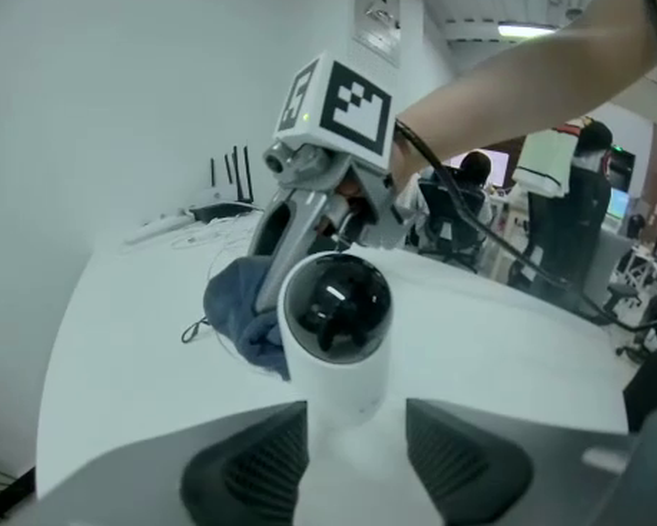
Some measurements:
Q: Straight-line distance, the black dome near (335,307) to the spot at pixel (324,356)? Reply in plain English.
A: About 0.026 m.
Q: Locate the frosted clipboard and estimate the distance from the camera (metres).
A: I don't see any frosted clipboard in this image.
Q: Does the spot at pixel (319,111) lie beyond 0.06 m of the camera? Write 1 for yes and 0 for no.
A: 1
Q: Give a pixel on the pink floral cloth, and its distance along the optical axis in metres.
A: I can't spot any pink floral cloth.
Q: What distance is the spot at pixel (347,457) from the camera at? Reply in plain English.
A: Depth: 0.104 m.
